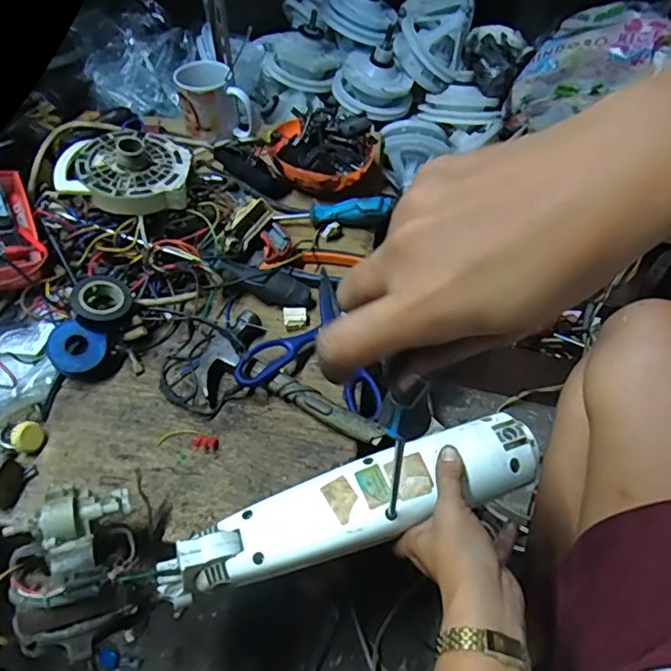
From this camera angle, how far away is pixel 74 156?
0.608 m

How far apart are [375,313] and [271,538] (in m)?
0.282

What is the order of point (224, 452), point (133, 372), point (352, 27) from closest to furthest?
point (224, 452) < point (133, 372) < point (352, 27)

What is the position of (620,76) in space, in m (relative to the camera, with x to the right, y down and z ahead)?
(0.405, -0.369, 0.768)

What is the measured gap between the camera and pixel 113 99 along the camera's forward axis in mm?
853

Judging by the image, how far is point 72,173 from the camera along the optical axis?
597mm

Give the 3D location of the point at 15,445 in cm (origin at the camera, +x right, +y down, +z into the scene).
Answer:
(-29.0, 10.0, 49.0)

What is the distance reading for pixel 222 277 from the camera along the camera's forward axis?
596 millimetres

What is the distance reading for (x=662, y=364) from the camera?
1.587ft

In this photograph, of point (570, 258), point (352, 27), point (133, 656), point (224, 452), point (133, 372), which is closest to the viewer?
point (570, 258)

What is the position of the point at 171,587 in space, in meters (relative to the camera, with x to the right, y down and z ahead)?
(-0.132, 0.202, 0.433)

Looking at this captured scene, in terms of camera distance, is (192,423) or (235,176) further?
(235,176)

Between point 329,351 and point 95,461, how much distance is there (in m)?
0.385

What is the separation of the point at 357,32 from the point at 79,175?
554 millimetres

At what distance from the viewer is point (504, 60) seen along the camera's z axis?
87.4 cm

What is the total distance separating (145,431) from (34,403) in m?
0.118

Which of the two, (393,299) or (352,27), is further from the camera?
(352,27)

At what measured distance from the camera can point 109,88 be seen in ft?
2.808

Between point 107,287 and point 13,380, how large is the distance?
130 mm

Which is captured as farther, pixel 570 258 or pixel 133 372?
pixel 133 372

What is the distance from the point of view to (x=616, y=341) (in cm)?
52.2

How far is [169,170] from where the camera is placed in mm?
613

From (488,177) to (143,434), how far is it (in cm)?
43.2
